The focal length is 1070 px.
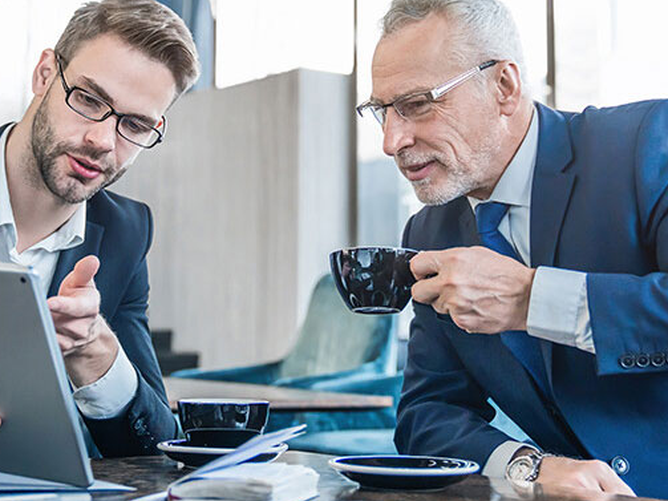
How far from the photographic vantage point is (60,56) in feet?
5.98

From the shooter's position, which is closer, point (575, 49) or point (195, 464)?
point (195, 464)

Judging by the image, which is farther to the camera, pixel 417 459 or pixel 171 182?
pixel 171 182

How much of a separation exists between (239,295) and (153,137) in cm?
428

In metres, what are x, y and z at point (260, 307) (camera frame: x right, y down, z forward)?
(-0.41, 0.32, 5.93)

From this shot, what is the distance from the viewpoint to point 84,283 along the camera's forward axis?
119 cm

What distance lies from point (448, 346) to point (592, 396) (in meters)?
0.27

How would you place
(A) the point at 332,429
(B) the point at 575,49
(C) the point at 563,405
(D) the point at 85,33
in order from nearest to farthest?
(C) the point at 563,405 → (D) the point at 85,33 → (A) the point at 332,429 → (B) the point at 575,49

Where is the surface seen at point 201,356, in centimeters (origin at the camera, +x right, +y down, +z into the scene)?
(-80, 64, 639)

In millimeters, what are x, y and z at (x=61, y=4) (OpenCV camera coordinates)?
(-2268, -2050, 8740)

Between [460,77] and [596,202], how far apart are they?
0.31m

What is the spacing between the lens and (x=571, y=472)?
135cm

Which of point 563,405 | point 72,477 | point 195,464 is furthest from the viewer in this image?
point 563,405

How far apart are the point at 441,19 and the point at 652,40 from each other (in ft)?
9.60

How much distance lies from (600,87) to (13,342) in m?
4.06

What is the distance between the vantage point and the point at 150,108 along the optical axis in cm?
178

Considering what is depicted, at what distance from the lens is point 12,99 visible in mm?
9211

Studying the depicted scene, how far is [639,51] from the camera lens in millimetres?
4459

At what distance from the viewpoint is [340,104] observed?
595 centimetres

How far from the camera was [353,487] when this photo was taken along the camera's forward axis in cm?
112

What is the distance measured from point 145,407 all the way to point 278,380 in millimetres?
2933

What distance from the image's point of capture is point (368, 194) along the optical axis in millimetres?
5899

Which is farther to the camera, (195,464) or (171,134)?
(171,134)
